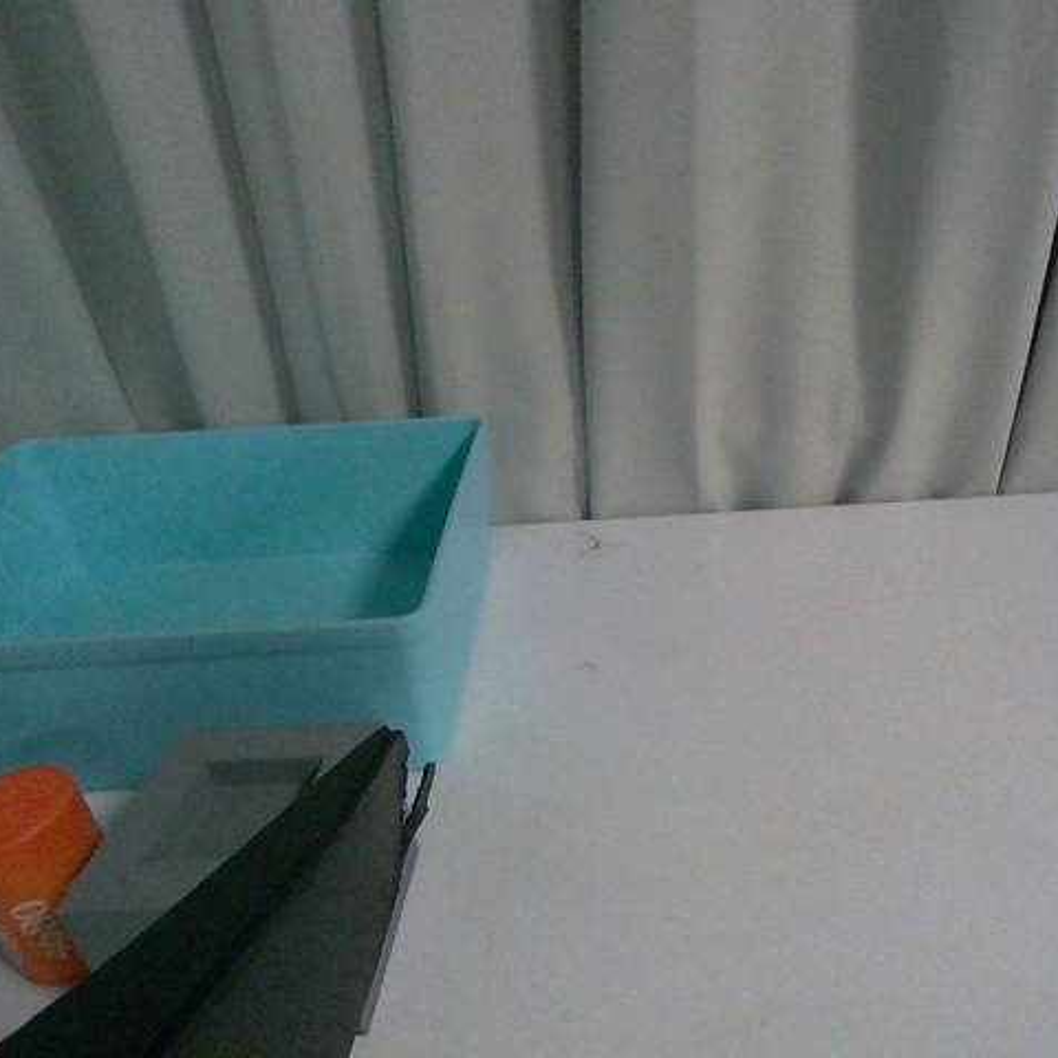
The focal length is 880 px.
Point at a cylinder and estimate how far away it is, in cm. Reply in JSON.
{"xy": [20, 867], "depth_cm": 32.9}
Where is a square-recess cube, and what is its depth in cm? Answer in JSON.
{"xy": [203, 814], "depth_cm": 34.9}
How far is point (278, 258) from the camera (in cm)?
54.5
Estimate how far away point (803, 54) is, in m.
0.51
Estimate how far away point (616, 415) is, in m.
0.63
